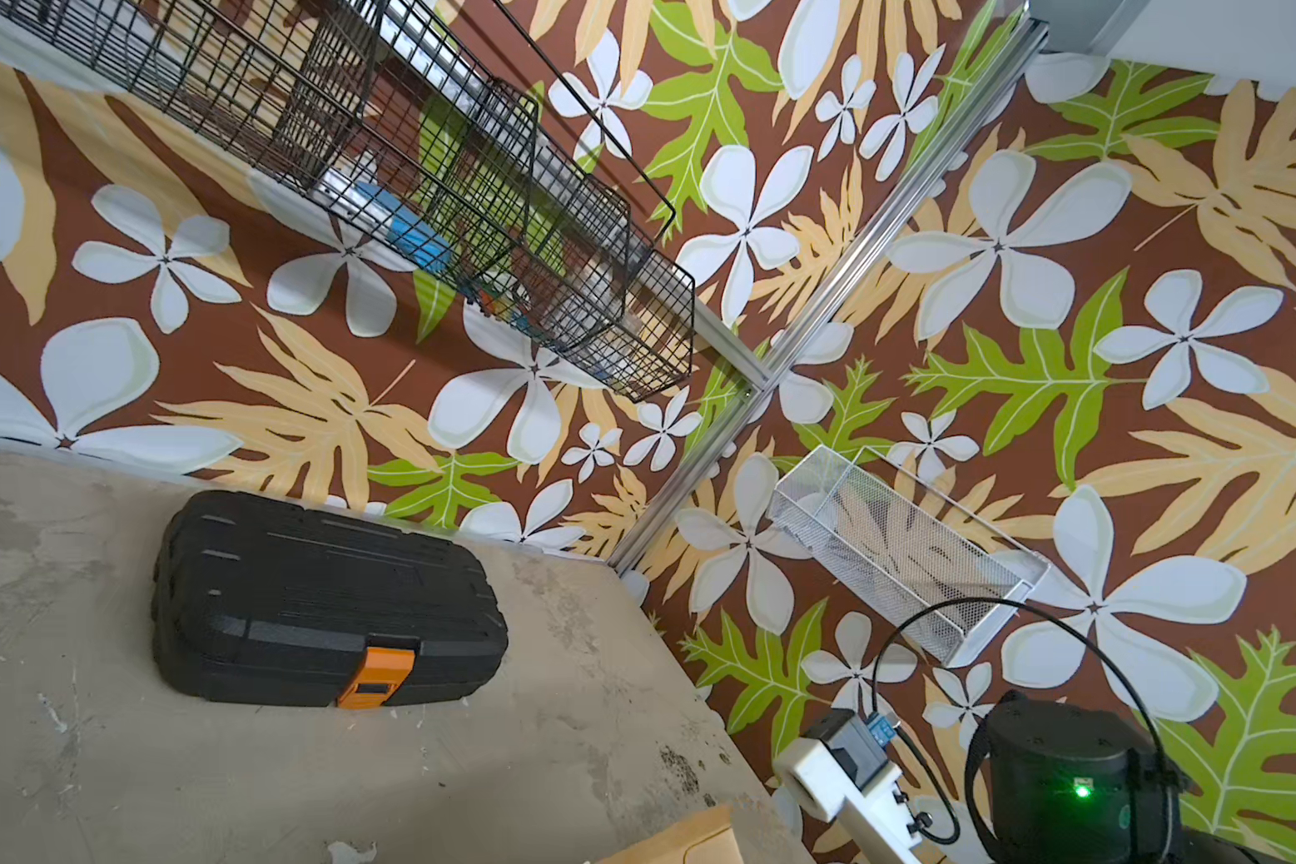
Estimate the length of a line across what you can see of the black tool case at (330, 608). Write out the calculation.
Physical span ≈ 13.6 cm
Endpoints: (323, 705), (338, 515)
Apparent span = √((338 − 323)² + (705 − 515)²) = 191 px
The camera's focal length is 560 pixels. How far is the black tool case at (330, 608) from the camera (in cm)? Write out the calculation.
Distance = focal length × physical span ÷ apparent span = 560 × 13.6 ÷ 191 = 39.9 cm
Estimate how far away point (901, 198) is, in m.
0.804
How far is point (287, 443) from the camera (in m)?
0.539
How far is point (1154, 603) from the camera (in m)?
0.567
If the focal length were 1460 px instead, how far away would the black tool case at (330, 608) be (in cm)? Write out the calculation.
Distance = focal length × physical span ÷ apparent span = 1460 × 13.6 ÷ 191 = 104.0 cm
